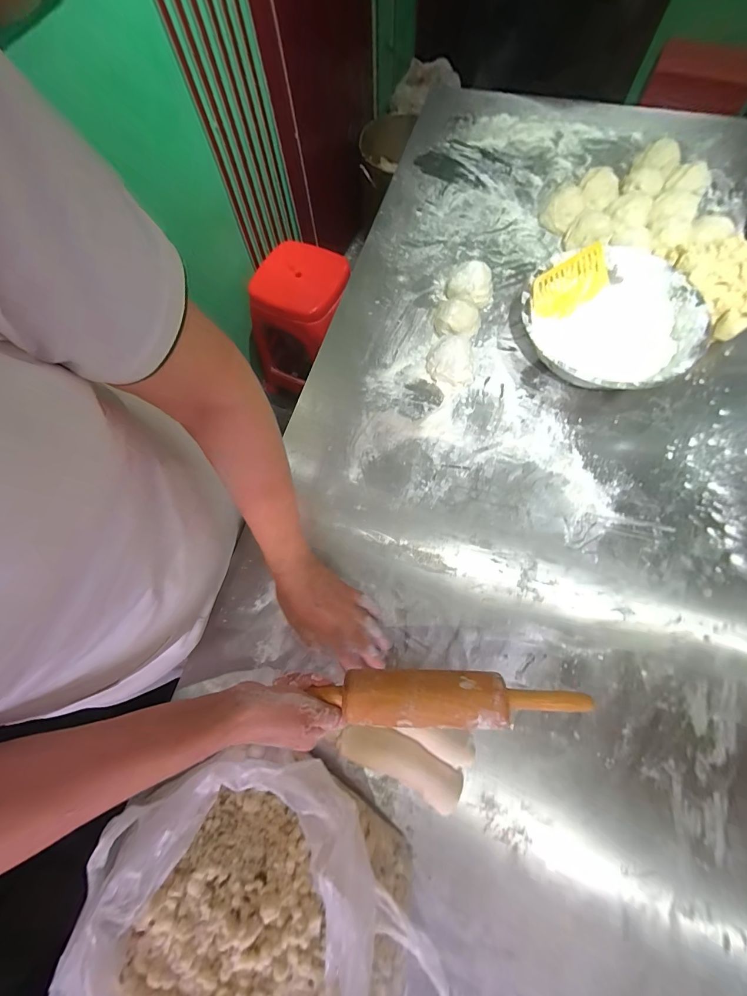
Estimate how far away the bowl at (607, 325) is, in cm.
59.1
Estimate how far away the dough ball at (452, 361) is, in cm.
60.3
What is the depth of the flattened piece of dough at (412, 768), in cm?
44.0
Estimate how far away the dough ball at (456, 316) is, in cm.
63.2
